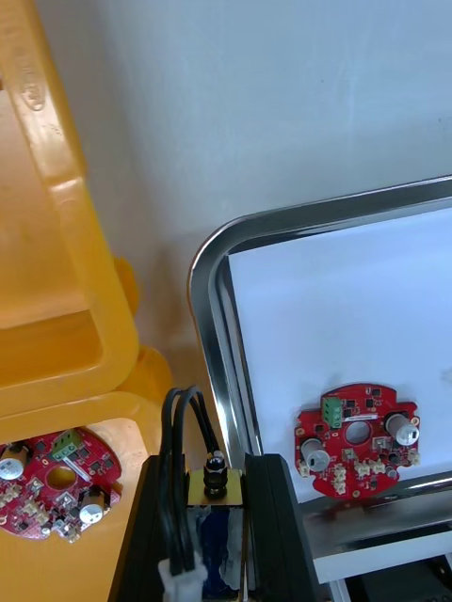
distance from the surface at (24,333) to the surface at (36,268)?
3.8 cm.

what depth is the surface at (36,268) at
21.3 cm.

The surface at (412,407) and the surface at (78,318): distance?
23.4 cm.

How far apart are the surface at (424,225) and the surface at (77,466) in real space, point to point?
27.6 cm.

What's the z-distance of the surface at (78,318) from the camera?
21.5 cm.

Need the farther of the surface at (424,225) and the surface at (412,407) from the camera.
The surface at (412,407).

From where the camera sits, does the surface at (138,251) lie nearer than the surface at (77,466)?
Yes.

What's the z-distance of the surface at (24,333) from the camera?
21.2 cm.

